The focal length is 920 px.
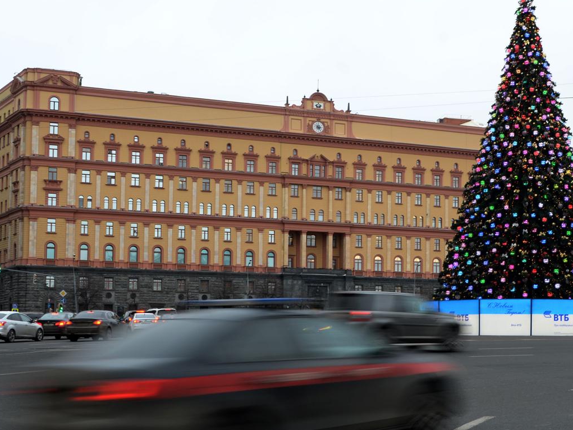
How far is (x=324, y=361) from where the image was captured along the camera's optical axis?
838 cm

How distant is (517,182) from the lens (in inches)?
1758

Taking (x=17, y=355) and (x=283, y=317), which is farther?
(x=17, y=355)

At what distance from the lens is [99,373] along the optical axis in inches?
283

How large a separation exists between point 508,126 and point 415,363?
37.5 metres

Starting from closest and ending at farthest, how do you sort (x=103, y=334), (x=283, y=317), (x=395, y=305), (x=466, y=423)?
(x=283, y=317) → (x=466, y=423) → (x=395, y=305) → (x=103, y=334)

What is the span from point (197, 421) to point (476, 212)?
40.2 meters

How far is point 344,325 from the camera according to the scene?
912cm

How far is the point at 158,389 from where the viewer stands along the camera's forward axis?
7.06 meters

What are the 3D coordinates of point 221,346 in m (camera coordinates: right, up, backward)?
(-0.54, -1.10, -7.69)

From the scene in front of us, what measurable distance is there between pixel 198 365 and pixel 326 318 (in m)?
1.81

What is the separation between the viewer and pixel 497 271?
149 feet

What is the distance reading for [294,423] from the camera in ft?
25.9

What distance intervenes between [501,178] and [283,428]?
1531 inches

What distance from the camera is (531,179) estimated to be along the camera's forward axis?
4445 centimetres

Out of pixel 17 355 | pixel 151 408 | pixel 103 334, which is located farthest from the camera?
pixel 103 334

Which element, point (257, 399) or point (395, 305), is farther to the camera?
point (395, 305)

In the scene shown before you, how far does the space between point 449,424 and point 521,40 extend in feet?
123

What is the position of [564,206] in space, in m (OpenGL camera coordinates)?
(13.40, 0.42, -44.70)

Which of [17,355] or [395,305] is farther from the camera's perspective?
[17,355]

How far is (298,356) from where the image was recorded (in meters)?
8.22

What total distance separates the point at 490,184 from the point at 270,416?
128 feet

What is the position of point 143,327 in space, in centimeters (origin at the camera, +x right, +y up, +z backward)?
(-136, -108, -882)
